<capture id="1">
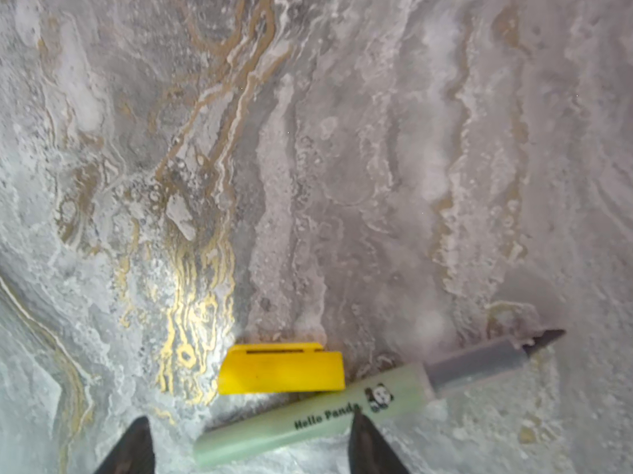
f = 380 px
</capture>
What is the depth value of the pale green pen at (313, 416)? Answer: approx. 12.8 cm
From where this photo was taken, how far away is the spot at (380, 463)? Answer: approx. 8.1 cm
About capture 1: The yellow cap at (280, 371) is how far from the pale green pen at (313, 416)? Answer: approx. 1.7 cm
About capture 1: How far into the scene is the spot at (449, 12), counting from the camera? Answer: approx. 12.3 cm
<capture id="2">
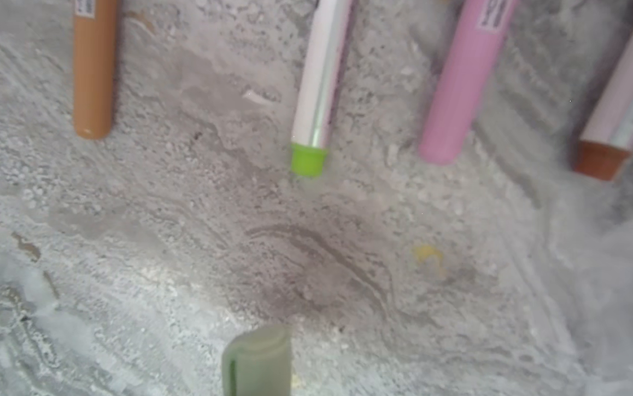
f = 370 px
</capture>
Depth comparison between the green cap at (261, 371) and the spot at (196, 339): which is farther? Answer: the spot at (196, 339)
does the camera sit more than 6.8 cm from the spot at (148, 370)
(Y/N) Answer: Y
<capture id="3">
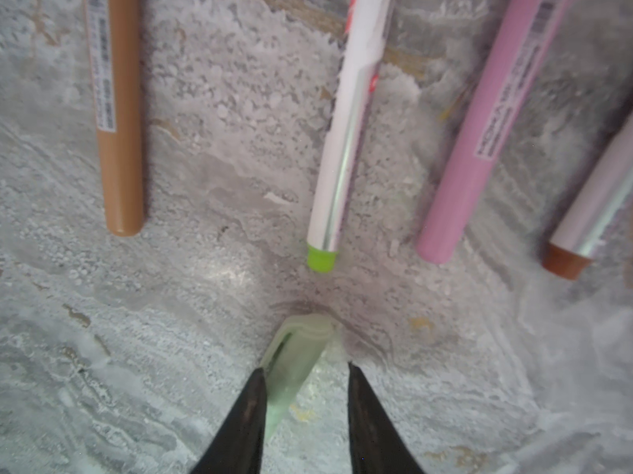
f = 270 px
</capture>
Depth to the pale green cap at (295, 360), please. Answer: approx. 9.6 cm
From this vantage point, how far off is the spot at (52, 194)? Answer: approx. 8.6 cm
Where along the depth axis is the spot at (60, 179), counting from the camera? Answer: approx. 8.4 cm
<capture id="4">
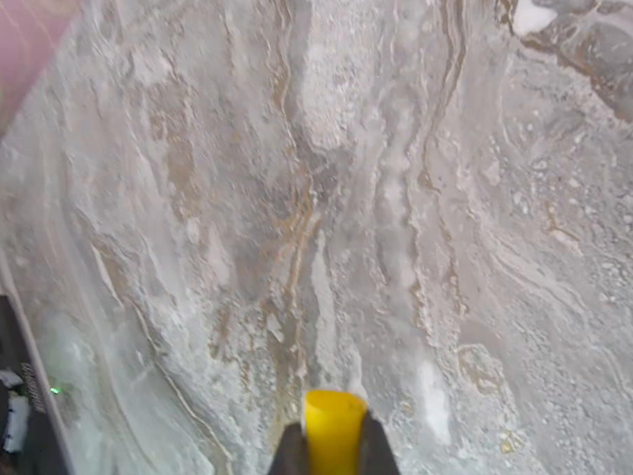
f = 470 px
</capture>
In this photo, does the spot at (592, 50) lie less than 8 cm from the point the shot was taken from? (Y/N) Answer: N
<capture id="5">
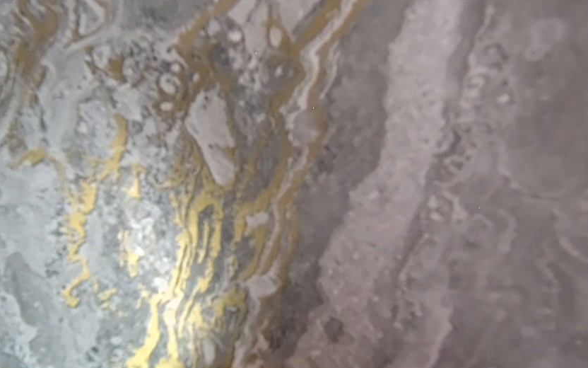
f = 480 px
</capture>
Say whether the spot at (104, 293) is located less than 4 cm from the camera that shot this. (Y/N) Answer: N
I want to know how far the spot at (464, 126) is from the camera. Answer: approx. 8.6 cm
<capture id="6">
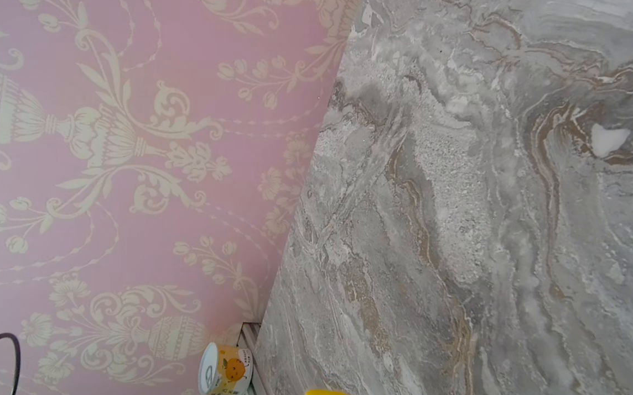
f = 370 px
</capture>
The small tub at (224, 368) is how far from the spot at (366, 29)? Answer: approx. 50.6 cm
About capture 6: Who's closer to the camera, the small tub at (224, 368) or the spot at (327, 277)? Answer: the spot at (327, 277)
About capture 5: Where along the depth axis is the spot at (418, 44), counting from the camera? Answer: approx. 8.5 cm
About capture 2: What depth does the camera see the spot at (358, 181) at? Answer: approx. 11.3 cm
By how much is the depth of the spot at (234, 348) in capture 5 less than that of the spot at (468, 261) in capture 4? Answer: 12.7 cm
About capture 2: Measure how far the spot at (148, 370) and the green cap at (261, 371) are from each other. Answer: approx. 6.6 cm
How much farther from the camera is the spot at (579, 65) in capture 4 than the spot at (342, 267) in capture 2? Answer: 8.6 cm
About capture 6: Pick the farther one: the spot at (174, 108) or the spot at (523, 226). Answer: the spot at (174, 108)
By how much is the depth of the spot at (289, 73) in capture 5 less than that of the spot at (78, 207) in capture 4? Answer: 30.8 cm
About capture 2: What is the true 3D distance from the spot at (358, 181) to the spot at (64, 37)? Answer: approx. 9.5 cm
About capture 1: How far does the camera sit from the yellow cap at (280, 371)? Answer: approx. 12.7 cm
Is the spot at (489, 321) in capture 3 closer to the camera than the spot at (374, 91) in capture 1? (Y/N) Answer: Y
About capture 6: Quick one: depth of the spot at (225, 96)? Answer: approx. 56.4 cm
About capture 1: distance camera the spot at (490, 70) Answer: approx. 12.4 cm
